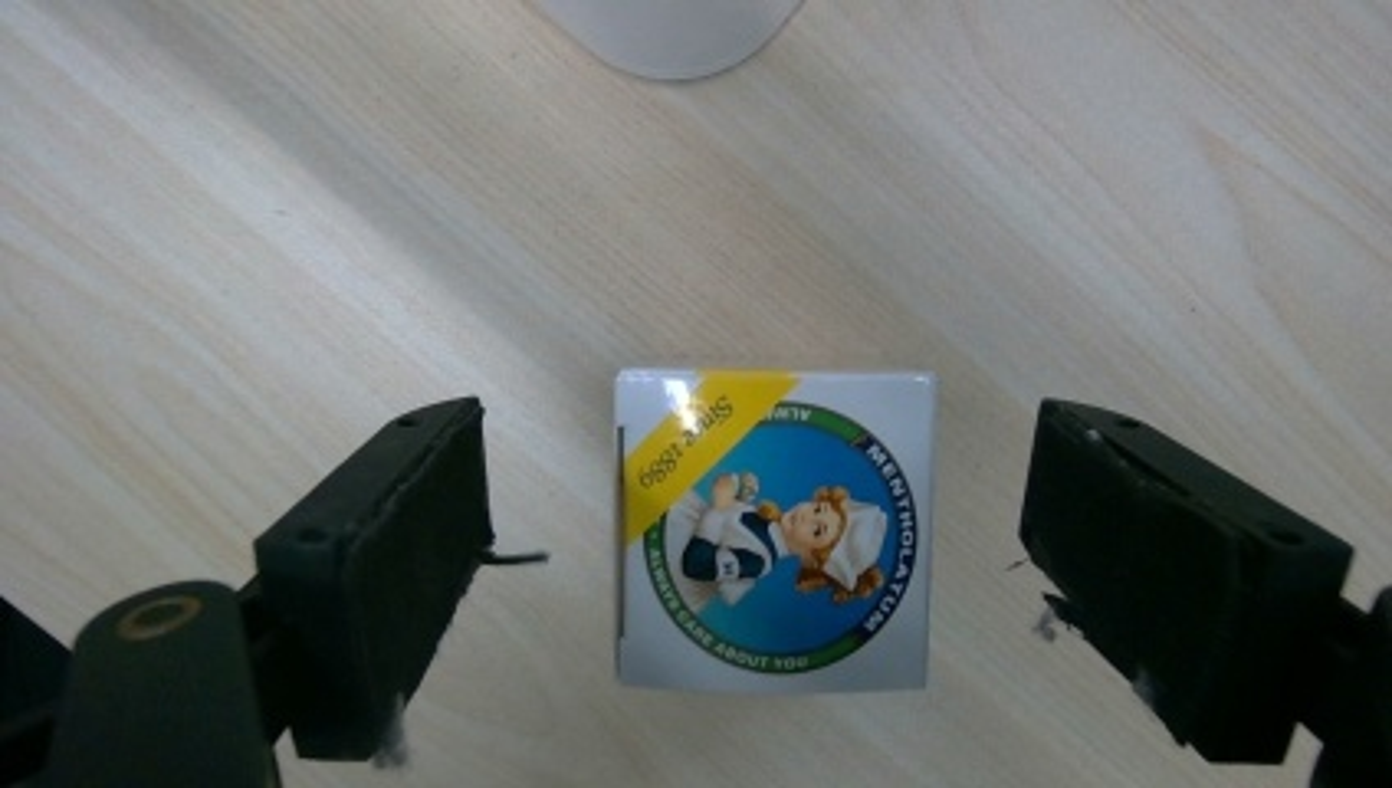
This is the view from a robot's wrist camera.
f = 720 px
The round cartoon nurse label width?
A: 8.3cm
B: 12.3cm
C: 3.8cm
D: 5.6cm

C

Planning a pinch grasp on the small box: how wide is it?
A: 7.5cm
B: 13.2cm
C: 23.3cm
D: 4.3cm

D

